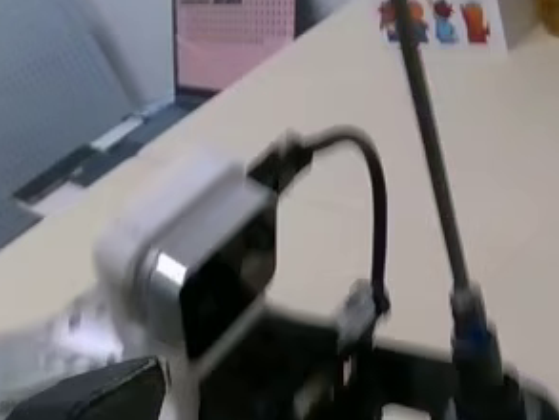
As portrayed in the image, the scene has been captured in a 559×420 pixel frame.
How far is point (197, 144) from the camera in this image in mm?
787

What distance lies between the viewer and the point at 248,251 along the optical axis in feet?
0.708

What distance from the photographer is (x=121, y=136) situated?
4.400 feet

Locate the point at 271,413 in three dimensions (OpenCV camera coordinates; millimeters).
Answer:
(-2, 61, 223)

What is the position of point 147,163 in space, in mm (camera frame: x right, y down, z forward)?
(-132, -46, 801)

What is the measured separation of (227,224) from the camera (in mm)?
208

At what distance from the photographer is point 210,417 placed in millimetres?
224

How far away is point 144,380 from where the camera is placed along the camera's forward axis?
0.307 feet

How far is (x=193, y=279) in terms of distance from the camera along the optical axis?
200 mm

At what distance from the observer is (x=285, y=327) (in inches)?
9.37

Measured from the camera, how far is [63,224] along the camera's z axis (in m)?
0.758

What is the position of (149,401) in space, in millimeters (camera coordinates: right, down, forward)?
(-16, 24, 95)
